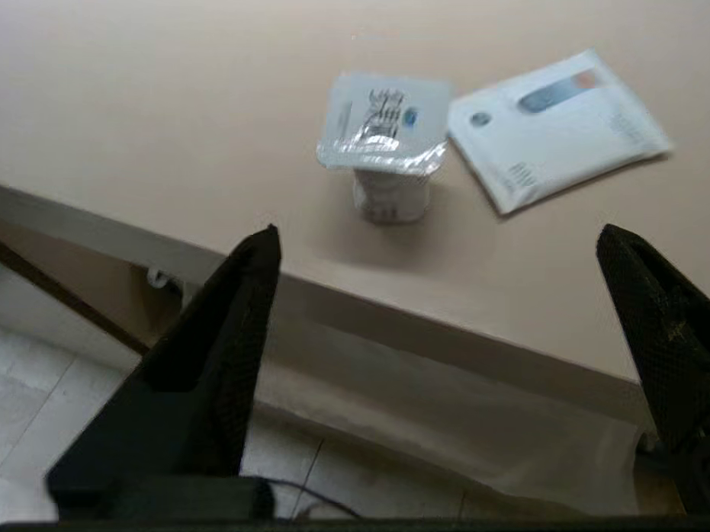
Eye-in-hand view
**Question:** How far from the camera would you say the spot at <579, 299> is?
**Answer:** Approx. 25.4 centimetres

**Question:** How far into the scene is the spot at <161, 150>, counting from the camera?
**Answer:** Approx. 34.1 centimetres

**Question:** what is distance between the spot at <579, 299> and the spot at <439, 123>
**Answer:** Approx. 11.7 centimetres

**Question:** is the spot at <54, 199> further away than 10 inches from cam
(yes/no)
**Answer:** Yes

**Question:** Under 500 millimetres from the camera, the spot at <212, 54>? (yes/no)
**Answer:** Yes

